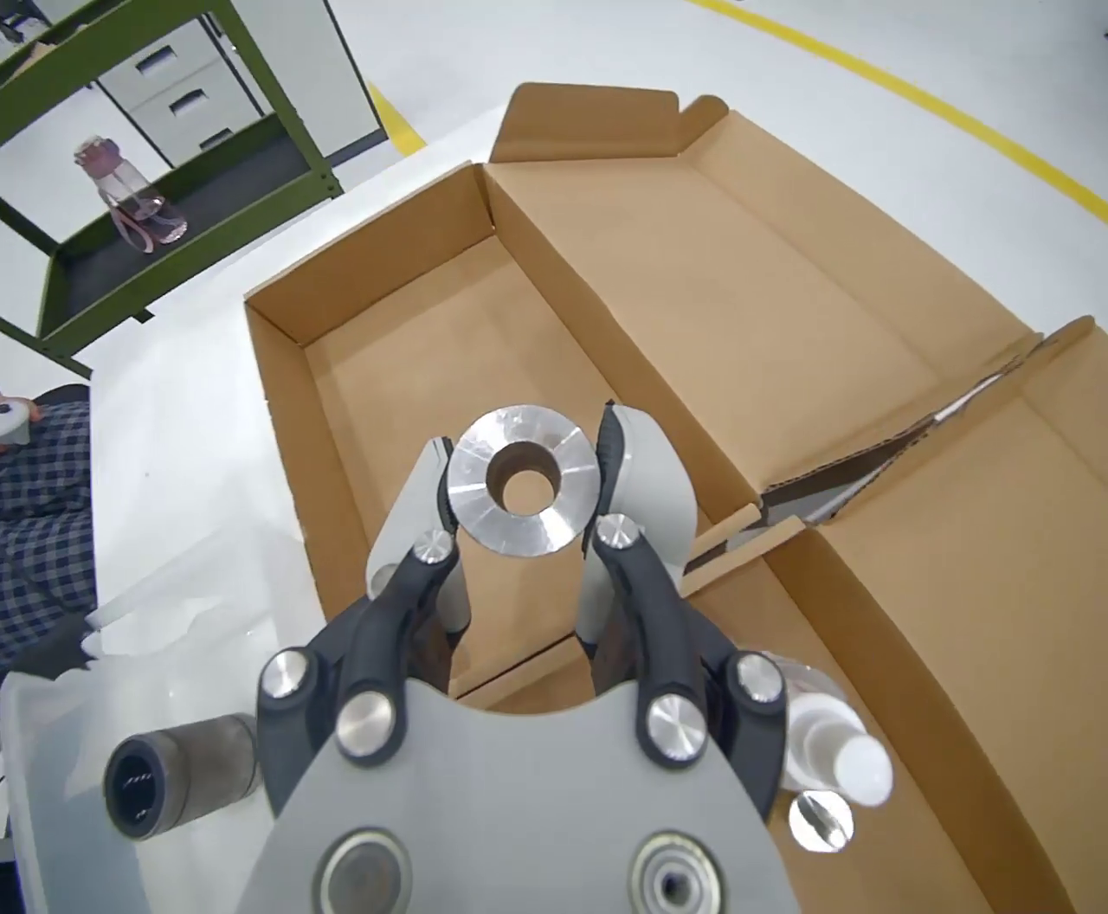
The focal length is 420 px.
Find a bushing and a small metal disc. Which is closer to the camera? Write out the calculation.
Bushing: pixel (171, 783), depth ≈ 19.0 cm
Small metal disc: pixel (821, 820), depth ≈ 14.7 cm
Compare the depths: 14.7 < 19.0
Answer: small metal disc
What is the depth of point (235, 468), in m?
0.34
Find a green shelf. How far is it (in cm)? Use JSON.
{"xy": [171, 189], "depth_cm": 87.7}
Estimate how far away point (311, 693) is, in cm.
6.6
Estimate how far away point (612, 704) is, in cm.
6.1
